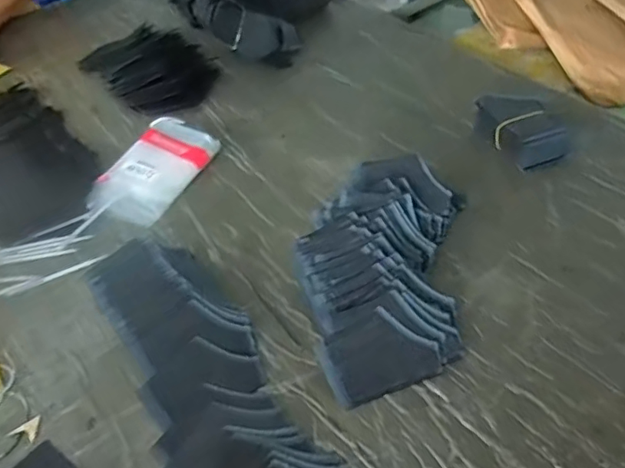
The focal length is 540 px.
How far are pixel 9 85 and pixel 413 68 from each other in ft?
2.090

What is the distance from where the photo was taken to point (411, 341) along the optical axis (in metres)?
0.505

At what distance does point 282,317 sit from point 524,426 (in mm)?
248

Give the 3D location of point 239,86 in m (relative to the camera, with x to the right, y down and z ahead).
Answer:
(-0.113, -0.231, 0.839)

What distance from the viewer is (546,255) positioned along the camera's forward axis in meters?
0.593

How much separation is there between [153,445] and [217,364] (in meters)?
0.089

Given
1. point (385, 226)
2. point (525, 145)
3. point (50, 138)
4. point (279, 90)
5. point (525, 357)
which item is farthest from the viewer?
point (279, 90)

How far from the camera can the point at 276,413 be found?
0.489 m

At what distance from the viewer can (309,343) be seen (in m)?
0.534

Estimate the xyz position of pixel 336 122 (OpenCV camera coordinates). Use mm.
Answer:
(34, -158, 763)

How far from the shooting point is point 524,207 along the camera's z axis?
2.081 ft

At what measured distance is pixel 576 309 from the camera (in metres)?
0.543

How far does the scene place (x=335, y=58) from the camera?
0.864m

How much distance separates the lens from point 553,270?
0.582m

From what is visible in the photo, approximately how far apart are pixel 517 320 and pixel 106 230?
0.476m

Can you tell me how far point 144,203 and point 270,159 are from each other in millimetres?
175

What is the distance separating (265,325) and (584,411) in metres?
0.305

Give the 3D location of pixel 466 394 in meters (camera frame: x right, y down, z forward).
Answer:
(0.140, 0.147, 0.490)

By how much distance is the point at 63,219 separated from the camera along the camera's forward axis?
65.9 centimetres

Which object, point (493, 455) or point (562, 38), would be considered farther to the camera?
point (562, 38)

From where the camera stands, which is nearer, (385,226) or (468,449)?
(468,449)

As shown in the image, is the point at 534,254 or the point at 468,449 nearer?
the point at 468,449

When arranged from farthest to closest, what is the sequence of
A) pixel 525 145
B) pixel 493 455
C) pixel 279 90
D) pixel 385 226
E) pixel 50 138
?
pixel 279 90, pixel 50 138, pixel 525 145, pixel 385 226, pixel 493 455
